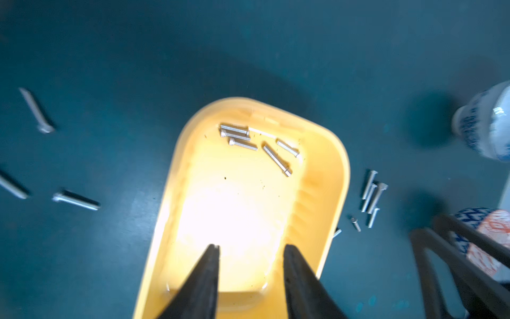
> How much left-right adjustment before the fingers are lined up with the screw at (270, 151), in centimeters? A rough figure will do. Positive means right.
2
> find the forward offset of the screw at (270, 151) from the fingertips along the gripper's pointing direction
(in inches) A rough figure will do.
5
